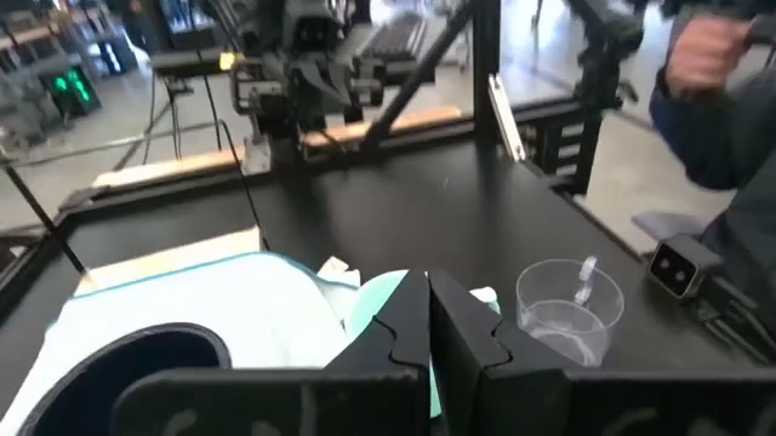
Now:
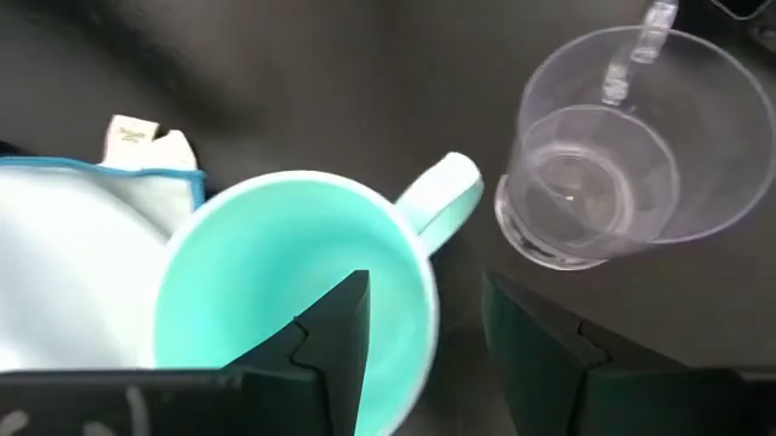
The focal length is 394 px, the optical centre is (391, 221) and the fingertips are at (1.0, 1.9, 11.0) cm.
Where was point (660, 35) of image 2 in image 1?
[589, 270]
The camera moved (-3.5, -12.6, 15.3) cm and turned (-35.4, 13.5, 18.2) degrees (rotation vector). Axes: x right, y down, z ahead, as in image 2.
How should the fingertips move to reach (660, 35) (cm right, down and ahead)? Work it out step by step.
Same point in image 1: (589, 270)
Lens distortion: small
Without the rotation = (589, 270) rotated by (35.4, -13.5, -18.2) degrees = (469, -40)
Shift in x = 469 − 660 = -191 px
Pixels from centre = 469 − 391 = 78 px
Depth = (focal length × move right − pixels from centre × move ahead) ÷ shift = (394 × (-3.5) − 78 × 15.3) ÷ (-191) = (-1379 − 1193.4) ÷ (-191) = -2572.4 ÷ (-191) = 13.5 cm
Right of the camera ≈ 9.4 cm
Down from the camera ≈ -6.5 cm
Offset = (right, down, depth) − fingertips = (9.4, -6.5, 13.5) − (1.0, 1.9, 11.0) = (8.4, -8.4, 2.5) cm
Would closing now pinch that exact spot? no
